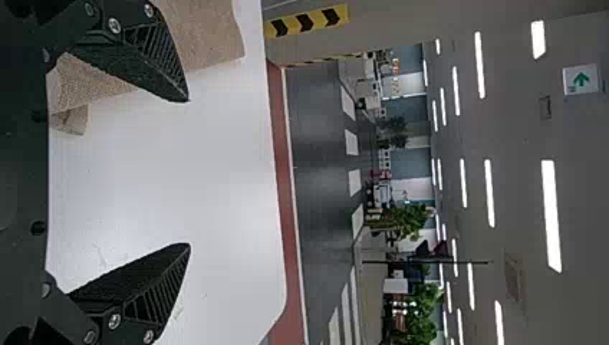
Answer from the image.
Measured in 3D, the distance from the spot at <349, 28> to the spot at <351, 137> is 5.2 m.
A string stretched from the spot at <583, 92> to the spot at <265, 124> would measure 3.0 m.
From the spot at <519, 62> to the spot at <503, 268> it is 3.4 m.
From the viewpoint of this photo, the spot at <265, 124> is 0.6 m away.
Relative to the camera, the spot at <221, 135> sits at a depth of 0.5 m.
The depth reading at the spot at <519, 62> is 4.1 m.
